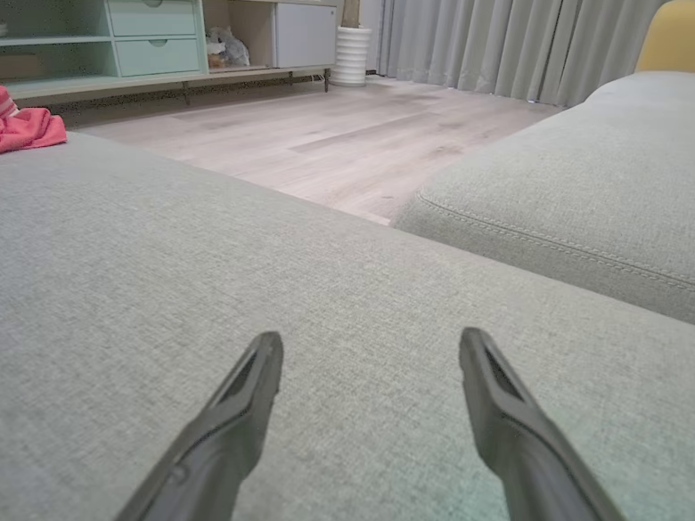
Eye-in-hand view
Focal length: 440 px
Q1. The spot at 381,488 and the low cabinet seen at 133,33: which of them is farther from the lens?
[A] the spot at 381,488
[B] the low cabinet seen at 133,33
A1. B

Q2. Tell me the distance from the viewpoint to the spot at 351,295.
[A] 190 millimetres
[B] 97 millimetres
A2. A

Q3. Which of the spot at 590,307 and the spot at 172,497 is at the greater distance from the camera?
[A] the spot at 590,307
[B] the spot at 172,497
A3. A

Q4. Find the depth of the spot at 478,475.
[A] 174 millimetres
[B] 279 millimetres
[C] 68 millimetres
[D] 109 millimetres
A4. D

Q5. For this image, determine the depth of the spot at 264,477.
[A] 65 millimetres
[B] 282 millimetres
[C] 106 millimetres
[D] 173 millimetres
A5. C

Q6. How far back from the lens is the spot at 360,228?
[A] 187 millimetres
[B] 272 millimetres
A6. B

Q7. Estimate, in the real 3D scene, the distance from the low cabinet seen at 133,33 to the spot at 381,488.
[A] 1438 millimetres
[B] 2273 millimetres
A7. B

